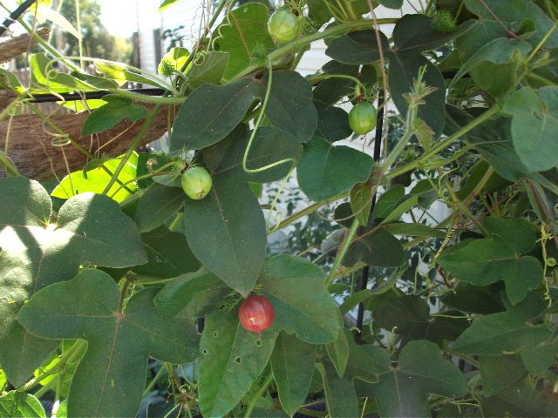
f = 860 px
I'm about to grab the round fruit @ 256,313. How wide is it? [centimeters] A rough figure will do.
2cm.
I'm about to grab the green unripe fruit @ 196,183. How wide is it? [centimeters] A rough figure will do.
2cm.
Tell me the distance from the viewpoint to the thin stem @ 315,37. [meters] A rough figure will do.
0.61m.
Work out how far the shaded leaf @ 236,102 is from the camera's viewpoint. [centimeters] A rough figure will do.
58cm.
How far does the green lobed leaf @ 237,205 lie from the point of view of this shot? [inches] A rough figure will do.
22in.
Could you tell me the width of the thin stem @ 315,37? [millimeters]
4mm.
